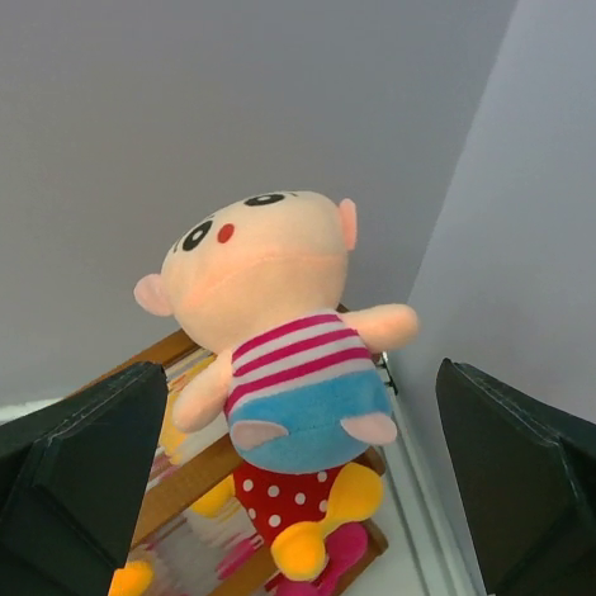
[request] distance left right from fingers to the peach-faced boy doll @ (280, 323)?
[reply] Left 0.8cm
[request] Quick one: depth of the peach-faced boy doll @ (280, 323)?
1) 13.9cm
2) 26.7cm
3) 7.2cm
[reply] 2
